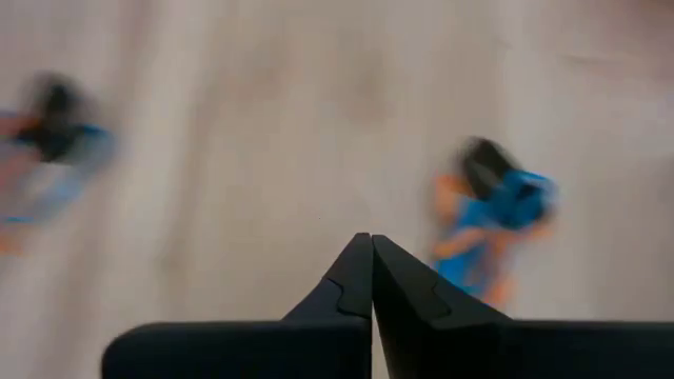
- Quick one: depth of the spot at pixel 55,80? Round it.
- 22 cm.
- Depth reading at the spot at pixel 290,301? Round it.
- 19 cm.
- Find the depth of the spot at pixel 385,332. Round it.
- 8 cm.
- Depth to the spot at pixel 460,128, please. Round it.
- 22 cm.
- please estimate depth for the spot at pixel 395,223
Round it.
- 20 cm.
